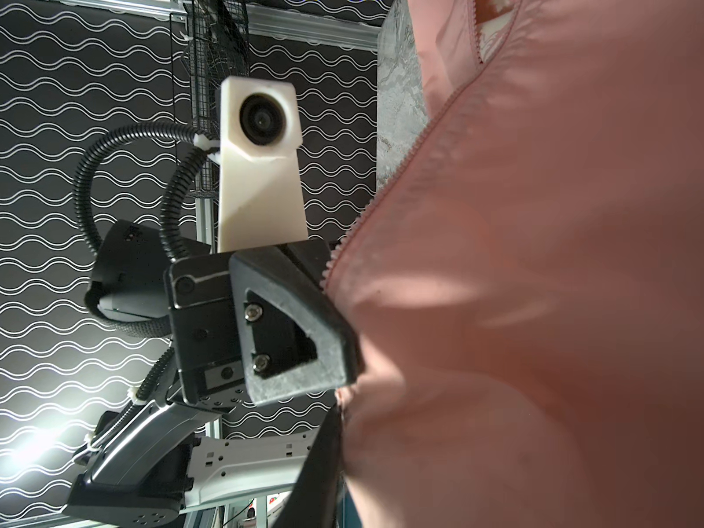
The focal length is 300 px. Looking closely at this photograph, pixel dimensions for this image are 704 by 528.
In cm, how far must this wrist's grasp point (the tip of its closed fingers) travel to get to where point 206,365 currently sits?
8.3

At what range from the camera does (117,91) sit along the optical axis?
62.3 centimetres

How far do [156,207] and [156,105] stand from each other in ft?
0.670

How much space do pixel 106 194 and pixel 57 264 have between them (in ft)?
0.539

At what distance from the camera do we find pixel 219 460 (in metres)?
0.406

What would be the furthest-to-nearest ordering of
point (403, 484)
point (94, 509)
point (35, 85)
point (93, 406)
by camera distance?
point (93, 406) → point (35, 85) → point (94, 509) → point (403, 484)

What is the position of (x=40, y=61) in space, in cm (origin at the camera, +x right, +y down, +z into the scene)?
(-61.2, -37.5, 59.2)

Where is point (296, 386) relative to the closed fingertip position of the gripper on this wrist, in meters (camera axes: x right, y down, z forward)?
(-0.022, -0.007, 0.013)

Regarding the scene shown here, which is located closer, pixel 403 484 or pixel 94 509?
pixel 403 484

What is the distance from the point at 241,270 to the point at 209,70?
0.699m

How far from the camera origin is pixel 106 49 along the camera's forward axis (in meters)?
0.613

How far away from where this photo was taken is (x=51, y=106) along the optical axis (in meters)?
0.601

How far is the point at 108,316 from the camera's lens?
0.617 feet

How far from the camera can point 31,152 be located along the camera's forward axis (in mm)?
600

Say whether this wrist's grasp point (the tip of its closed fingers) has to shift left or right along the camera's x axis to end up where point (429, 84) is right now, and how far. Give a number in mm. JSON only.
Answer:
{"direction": "right", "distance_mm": 81}

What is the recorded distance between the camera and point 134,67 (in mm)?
626

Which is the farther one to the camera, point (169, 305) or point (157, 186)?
point (157, 186)

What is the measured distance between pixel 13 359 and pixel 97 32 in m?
0.646

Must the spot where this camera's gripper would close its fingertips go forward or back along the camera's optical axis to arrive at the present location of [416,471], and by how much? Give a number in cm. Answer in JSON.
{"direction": "back", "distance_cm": 2.6}

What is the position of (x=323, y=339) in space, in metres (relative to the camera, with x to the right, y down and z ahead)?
(-0.009, 0.021, 0.090)

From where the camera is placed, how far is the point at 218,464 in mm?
399

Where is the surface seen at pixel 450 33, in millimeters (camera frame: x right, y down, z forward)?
(84, -184, 244)

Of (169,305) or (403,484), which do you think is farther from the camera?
(169,305)

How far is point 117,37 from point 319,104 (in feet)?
1.384

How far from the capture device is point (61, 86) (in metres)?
0.602

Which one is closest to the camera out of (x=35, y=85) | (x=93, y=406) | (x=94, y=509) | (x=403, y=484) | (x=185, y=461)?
(x=403, y=484)

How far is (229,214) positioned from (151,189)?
2.089 feet
